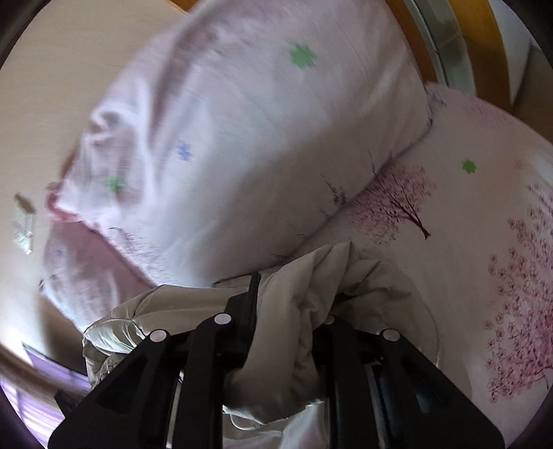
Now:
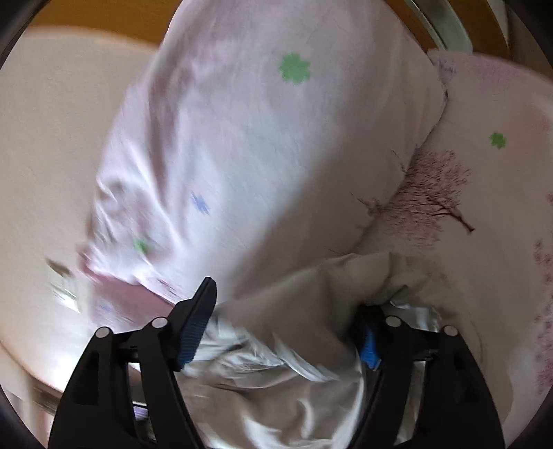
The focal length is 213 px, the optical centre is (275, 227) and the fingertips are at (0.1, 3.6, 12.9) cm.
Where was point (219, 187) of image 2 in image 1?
[208, 138]
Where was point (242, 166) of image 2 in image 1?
[234, 125]
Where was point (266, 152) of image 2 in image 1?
[259, 118]
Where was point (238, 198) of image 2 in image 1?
[221, 152]
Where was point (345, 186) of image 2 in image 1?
[319, 167]
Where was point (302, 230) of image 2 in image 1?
[271, 198]
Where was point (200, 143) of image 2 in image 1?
[203, 95]
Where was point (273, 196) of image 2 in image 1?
[253, 158]
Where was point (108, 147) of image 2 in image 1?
[117, 80]
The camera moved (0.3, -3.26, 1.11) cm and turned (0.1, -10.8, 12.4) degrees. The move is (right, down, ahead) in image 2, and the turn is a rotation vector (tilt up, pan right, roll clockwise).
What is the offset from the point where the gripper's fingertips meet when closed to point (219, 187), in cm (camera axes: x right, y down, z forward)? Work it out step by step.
Same point in image 1: (208, 138)
Lens distortion: too large to triangulate
Estimated depth ≈ 16.1 cm
Right of the camera ≈ -4.4 cm
Down from the camera ≈ -3.2 cm
Offset = (right, down, depth) - fingertips = (-4.4, -3.2, 16.1) - (0.1, 3.6, 12.9) = (-4.5, -6.8, 3.2) cm
Between the fingers? no
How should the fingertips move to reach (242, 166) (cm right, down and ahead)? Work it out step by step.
Same point in image 1: (234, 125)
Lens distortion: too large to triangulate
Estimated depth ≈ 15.0 cm
Right of the camera = (x - centre x) * depth / focal length = (242 - 275) * 15.0 / 213 = -2.3 cm
Down from the camera = (y - centre y) * depth / focal length = (166 - 227) * 15.0 / 213 = -4.3 cm
Offset = (right, down, depth) - fingertips = (-2.3, -4.3, 15.0) - (0.1, 3.6, 12.9) = (-2.4, -7.9, 2.1) cm
Between the fingers? no
